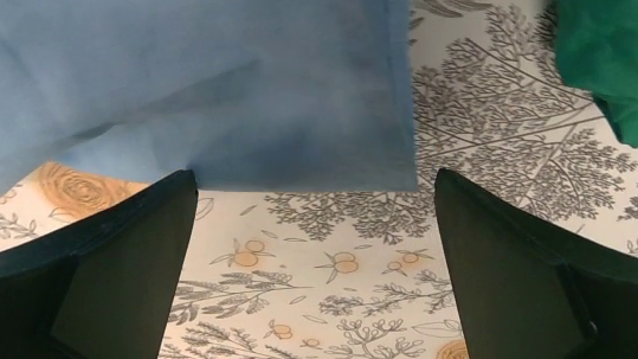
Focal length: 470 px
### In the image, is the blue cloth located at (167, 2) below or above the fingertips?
Above

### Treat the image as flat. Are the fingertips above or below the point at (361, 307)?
Above

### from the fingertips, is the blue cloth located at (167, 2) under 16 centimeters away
Yep

